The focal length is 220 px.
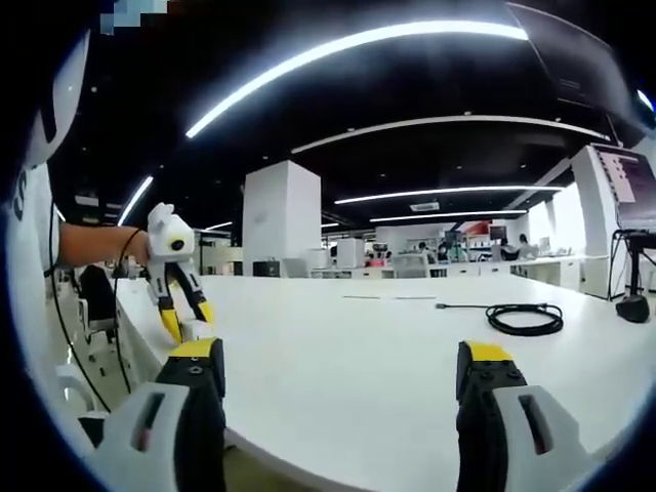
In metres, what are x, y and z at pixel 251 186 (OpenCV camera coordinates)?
(-1.611, -1.169, 3.626)

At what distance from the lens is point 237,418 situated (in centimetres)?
11.1

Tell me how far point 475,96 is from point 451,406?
308.8 cm

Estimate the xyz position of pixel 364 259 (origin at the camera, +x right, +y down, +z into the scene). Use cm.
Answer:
(35.3, 14.4, 303.3)

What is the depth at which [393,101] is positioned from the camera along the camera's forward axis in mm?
2191

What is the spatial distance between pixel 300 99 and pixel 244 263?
276.8 cm

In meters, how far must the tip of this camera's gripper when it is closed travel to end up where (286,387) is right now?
0.103

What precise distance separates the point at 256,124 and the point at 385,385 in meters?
3.234

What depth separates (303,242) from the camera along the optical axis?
3.592 m

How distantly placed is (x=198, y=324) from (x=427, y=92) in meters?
2.909

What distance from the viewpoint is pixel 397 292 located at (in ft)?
2.365

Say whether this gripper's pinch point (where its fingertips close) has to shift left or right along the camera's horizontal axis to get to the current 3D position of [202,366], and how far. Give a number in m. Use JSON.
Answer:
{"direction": "left", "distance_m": 0.070}

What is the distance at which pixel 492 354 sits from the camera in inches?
3.00

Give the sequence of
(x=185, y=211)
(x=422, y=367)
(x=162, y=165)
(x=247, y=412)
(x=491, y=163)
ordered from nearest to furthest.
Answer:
(x=247, y=412)
(x=422, y=367)
(x=162, y=165)
(x=491, y=163)
(x=185, y=211)

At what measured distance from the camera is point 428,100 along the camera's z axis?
81.85 inches

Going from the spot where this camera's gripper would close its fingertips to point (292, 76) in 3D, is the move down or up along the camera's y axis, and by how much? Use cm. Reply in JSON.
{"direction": "up", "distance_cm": 194.1}

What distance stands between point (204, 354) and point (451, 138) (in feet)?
12.487

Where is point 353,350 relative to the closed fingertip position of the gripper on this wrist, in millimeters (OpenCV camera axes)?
(7, 76, 133)

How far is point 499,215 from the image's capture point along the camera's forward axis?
16.815 feet

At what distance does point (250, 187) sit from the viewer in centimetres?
363.2

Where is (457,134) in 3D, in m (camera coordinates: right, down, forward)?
(1.871, -1.818, 2.697)

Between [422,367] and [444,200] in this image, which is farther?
[444,200]

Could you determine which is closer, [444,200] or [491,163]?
[491,163]

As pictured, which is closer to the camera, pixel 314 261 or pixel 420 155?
pixel 314 261

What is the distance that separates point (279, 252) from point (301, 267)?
0.700m

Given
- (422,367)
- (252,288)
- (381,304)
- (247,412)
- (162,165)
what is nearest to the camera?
(247,412)

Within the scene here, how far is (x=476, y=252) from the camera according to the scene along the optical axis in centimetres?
524.5
